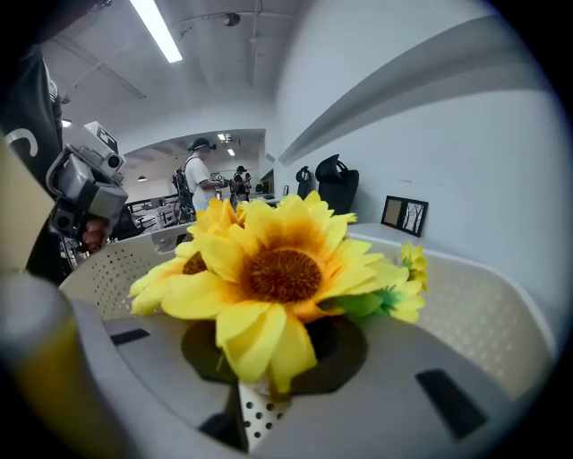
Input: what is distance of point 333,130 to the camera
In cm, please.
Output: Roughly 91.6 centimeters.
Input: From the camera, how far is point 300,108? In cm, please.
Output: Roughly 108.1 centimeters.
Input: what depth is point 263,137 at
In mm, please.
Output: Roughly 3013 millimeters.
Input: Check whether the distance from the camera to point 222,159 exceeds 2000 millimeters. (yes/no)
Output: Yes.
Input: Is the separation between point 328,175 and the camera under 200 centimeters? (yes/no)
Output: Yes.
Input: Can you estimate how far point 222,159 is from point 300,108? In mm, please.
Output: Roughly 3462 millimeters.
